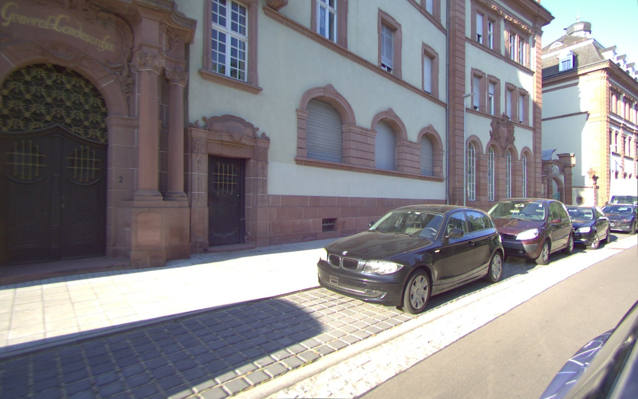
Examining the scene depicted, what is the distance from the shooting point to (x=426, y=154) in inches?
698

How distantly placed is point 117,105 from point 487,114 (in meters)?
20.7

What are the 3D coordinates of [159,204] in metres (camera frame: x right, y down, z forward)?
(-3.11, 0.17, 6.62)

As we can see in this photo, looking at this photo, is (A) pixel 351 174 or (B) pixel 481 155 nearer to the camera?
(A) pixel 351 174

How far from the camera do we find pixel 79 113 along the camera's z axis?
671cm

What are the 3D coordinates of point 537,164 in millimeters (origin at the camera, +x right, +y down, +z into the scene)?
(16453, -2252, 24380)

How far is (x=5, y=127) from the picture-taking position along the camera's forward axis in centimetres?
588

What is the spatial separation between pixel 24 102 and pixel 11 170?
1202 mm

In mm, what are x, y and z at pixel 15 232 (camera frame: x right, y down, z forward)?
(-5446, 650, 6003)

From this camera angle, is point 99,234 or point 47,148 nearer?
point 47,148

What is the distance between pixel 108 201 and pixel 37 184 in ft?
3.95

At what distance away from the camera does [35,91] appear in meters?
6.15

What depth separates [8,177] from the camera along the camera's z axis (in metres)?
5.95

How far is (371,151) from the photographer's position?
43.8 feet

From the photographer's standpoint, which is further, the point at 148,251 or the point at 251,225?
the point at 251,225

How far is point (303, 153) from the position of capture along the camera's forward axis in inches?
419

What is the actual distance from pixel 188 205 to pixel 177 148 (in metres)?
1.33

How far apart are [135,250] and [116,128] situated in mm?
2486

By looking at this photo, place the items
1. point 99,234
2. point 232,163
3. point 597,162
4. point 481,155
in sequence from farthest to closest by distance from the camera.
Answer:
1. point 597,162
2. point 481,155
3. point 232,163
4. point 99,234

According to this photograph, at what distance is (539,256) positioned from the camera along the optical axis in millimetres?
7997

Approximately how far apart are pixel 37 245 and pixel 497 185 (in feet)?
76.5

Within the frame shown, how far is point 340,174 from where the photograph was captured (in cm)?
1202

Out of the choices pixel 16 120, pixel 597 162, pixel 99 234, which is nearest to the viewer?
pixel 16 120
